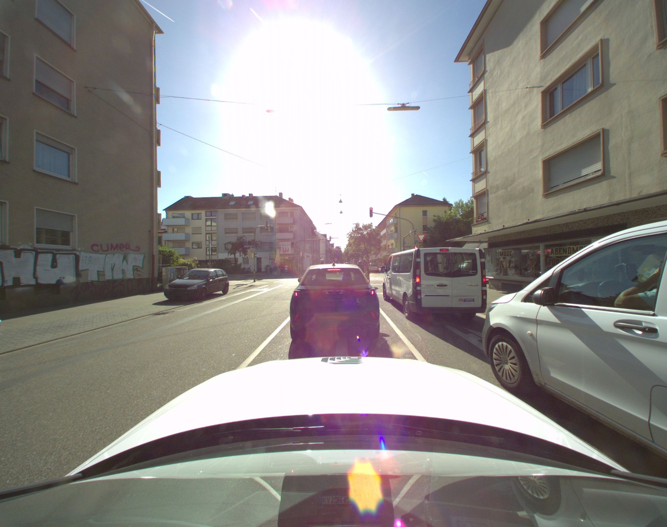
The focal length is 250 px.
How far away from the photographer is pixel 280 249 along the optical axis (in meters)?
45.9

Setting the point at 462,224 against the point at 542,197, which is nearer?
the point at 542,197

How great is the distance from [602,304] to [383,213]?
2116 cm

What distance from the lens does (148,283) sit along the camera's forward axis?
14.2m

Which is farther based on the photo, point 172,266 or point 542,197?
point 172,266

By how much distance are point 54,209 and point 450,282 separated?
46.9 ft

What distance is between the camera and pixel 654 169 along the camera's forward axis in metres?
6.52

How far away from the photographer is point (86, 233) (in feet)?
35.3

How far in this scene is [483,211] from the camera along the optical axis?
48.6ft

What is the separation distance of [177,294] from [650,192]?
53.4 feet

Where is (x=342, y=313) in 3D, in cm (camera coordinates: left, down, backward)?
(-8, 91, -453)

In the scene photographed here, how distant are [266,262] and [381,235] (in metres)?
32.9

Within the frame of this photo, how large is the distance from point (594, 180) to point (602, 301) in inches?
357

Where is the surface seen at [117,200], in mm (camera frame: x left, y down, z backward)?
(10797, -2966, -12214)

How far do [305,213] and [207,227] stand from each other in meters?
19.1

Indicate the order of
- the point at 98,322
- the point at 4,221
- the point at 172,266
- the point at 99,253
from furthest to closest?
1. the point at 172,266
2. the point at 99,253
3. the point at 4,221
4. the point at 98,322

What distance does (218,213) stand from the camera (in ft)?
156

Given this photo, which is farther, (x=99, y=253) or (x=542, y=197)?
(x=99, y=253)

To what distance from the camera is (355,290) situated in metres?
4.73

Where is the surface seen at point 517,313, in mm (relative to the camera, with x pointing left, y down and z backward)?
(-2070, 578, -2874)

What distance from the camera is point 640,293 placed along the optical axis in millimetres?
1754

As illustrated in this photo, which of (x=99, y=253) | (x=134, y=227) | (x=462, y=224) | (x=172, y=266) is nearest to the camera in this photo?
(x=99, y=253)

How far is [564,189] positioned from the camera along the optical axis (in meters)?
9.15
